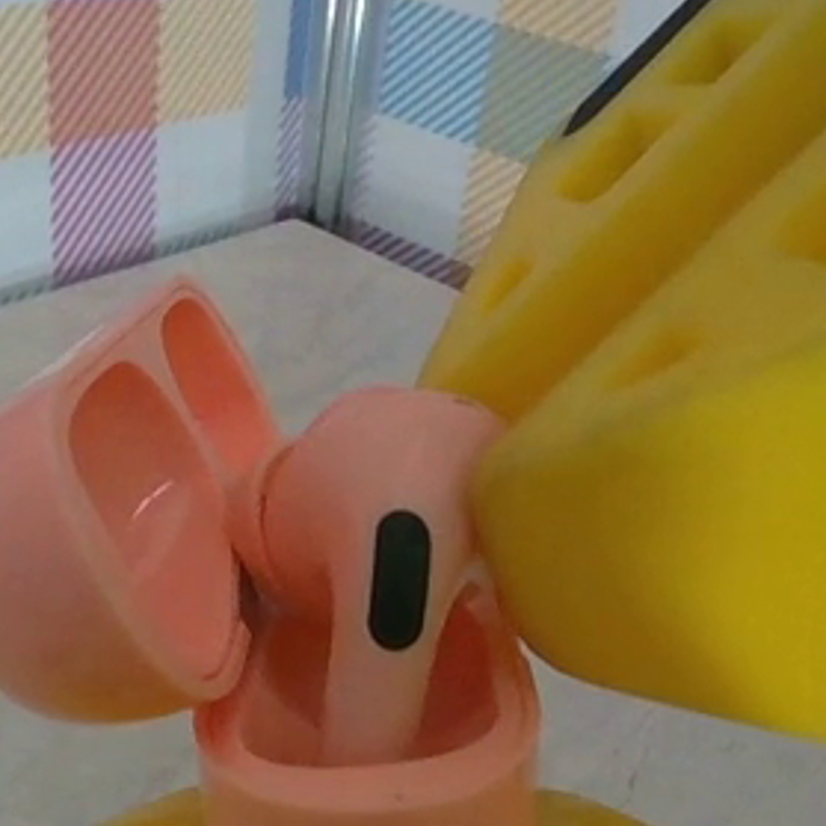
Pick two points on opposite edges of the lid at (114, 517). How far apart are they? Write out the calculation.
Real size ≈ 2.1 cm
Endpoints: (27, 386), (229, 689)
Size in the image = √((229 - 27)² + (689 - 386)²) = 364 px
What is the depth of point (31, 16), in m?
0.666
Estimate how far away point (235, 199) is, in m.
0.868
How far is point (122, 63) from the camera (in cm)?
73.4
